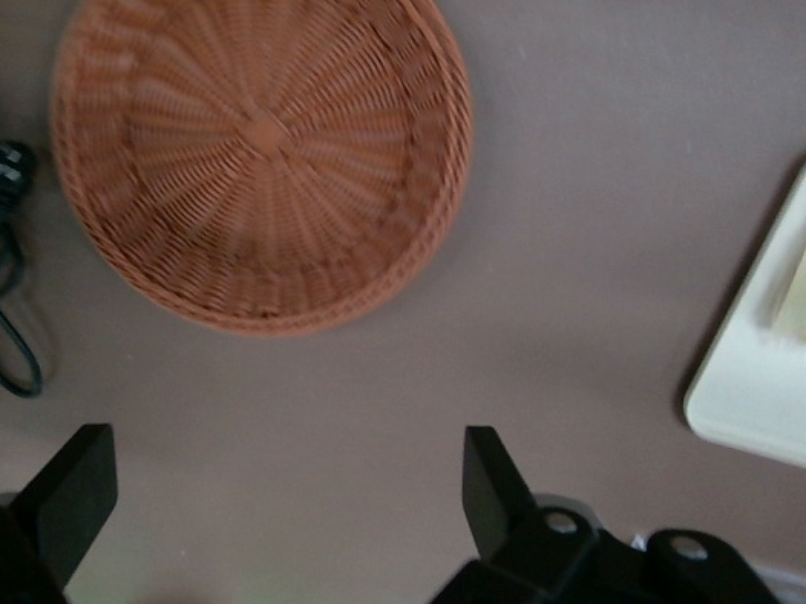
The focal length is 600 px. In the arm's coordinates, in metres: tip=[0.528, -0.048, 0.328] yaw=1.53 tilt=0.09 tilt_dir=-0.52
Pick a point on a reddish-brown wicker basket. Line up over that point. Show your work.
Reddish-brown wicker basket: at (264, 98)
Where the gripper would land: (336, 214)
Offset right in the image ≈ -0.052 m
Offset up in the image ≈ 0.089 m
Image right, in the arm's axes = (cos(yaw), sin(yaw)) = (cos(1.53), sin(1.53)) = (0.041, 0.999)
Image up, in the arm's axes = (-sin(yaw), cos(yaw)) = (-0.999, 0.041)
Move = offset right × image right + offset up × image up = -0.052 × (0.041, 0.999) + 0.089 × (-0.999, 0.041) = (-0.091, -0.048) m
Goal = tip + move = (0.528, -0.048) + (-0.091, -0.048) = (0.437, -0.096) m
Distance to move = √((-0.091)² + (-0.048)²) = 0.103 m
Already lined up (within 0.02 m)? 0.103 ≥ 0.02, so no
